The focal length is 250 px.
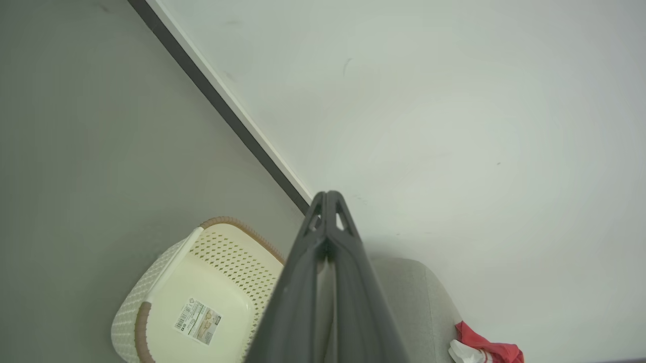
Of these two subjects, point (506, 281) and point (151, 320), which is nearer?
point (151, 320)

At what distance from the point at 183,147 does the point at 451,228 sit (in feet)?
2.52

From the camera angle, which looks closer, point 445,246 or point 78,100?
point 78,100

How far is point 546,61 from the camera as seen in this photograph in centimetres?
43.7

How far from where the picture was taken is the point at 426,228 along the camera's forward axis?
2.527ft

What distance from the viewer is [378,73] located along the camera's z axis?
51.5 centimetres

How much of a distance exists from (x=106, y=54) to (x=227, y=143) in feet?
1.02

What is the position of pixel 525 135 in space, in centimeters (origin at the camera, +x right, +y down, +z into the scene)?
(45.0, -8.3, 53.2)

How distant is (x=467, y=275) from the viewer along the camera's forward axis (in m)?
0.87

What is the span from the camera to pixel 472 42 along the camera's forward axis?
0.45m

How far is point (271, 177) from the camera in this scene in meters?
0.79

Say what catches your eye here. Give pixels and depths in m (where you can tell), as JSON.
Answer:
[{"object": "basket", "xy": [202, 297], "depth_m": 0.471}, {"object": "barcode sticker", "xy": [198, 320], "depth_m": 0.448}, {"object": "clothing", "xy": [485, 345]}]

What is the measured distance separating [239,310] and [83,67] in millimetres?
564

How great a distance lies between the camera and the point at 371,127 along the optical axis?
59.5 cm

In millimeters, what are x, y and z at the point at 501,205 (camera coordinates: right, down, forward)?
(490, 88, 660)

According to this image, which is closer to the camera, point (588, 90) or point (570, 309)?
point (588, 90)

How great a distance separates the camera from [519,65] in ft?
1.48

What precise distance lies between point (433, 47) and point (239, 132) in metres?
0.51
